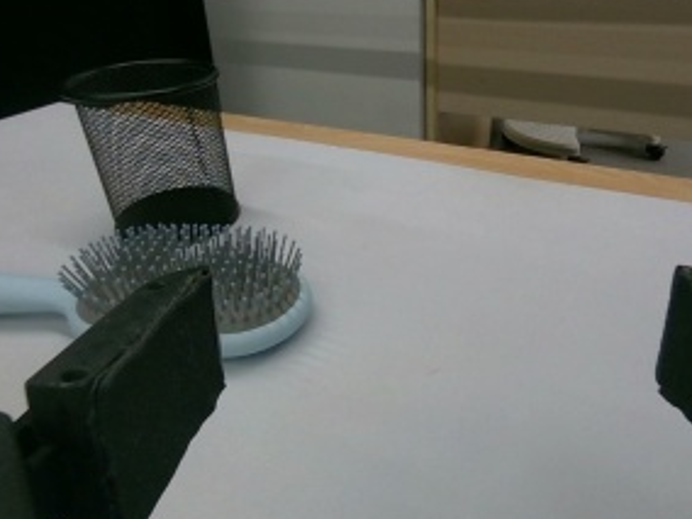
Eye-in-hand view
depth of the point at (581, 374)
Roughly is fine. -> 22 cm
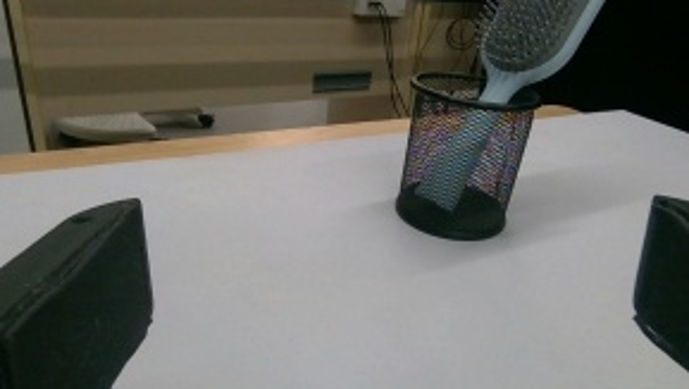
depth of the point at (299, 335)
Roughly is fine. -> 26 cm
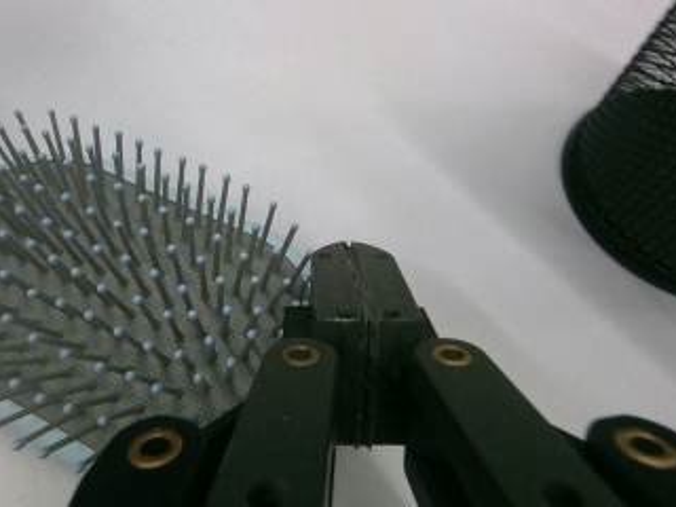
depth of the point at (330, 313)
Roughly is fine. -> 7 cm
